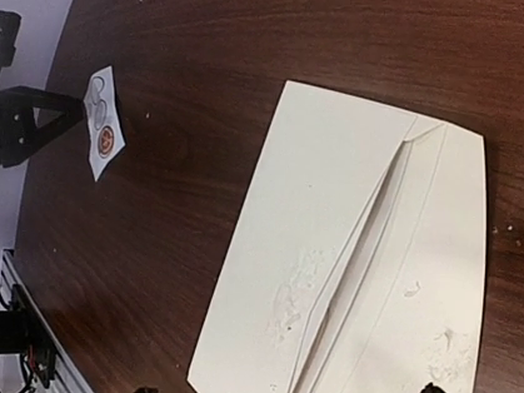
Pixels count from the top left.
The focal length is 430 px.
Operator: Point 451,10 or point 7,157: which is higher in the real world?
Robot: point 7,157
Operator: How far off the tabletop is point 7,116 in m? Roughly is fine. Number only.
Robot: 0.11
